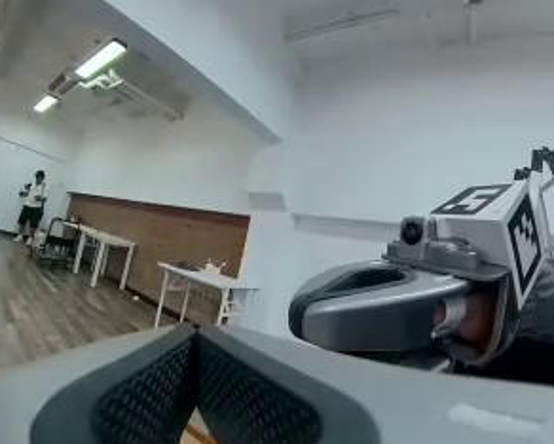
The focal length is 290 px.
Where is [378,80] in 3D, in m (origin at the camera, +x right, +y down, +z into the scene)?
(0.990, -1.262, 2.521)

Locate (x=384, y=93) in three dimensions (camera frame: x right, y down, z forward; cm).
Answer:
(100.8, -111.1, 248.3)

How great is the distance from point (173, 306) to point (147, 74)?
3207mm

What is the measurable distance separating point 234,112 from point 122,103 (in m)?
3.57

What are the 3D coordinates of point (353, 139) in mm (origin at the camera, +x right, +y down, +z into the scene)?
(703, -717, 2562)

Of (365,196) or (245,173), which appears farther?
(245,173)

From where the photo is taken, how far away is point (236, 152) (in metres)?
3.31

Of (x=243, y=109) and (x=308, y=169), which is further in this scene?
(x=308, y=169)

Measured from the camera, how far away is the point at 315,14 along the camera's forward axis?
2.40m

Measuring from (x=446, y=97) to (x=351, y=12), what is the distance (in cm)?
110.4

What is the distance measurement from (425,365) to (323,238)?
251.1 centimetres

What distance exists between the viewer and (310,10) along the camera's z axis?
2.38 meters

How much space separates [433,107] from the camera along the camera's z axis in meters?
2.28

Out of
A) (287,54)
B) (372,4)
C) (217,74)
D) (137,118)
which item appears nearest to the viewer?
(217,74)

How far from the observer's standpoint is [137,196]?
406.1 cm

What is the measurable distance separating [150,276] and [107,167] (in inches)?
96.70

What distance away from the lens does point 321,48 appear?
2.67 m

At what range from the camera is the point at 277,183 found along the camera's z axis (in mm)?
2599

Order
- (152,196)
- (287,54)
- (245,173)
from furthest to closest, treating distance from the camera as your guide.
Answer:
(152,196), (245,173), (287,54)

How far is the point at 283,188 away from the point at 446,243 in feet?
7.94

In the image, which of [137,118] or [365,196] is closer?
[365,196]

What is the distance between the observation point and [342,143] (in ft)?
8.54

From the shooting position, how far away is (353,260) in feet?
8.30
